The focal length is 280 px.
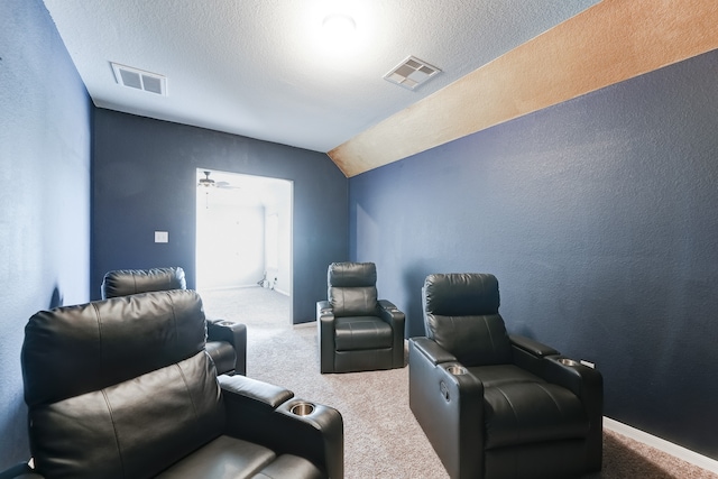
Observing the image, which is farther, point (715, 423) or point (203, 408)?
point (715, 423)

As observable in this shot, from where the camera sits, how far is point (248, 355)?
10.5 ft

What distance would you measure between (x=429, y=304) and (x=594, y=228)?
1324mm

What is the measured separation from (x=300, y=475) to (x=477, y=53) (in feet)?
8.84

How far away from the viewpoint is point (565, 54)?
1.91 meters

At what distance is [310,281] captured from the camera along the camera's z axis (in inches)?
174

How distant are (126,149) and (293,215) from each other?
2090mm

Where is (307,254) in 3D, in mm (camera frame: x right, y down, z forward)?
(-813, 232, 4414)

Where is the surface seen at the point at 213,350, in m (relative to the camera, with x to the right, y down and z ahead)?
(-1.13, 0.86, 2.16)

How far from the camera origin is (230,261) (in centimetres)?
768

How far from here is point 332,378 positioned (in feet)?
8.80

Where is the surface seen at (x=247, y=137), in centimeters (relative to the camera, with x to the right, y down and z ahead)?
(-156, -142, 386)

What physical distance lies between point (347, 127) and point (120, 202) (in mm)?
2748

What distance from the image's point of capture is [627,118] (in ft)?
6.16

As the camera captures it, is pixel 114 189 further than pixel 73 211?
Yes

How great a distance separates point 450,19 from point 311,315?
395 centimetres

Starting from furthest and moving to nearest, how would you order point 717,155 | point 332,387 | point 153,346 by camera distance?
point 332,387, point 717,155, point 153,346

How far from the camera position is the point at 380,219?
412cm

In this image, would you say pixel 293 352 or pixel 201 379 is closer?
pixel 201 379

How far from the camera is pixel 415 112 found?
9.78 ft

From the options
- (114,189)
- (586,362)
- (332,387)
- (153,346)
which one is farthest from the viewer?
(114,189)

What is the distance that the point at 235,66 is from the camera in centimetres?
223

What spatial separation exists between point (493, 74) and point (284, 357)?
11.3ft
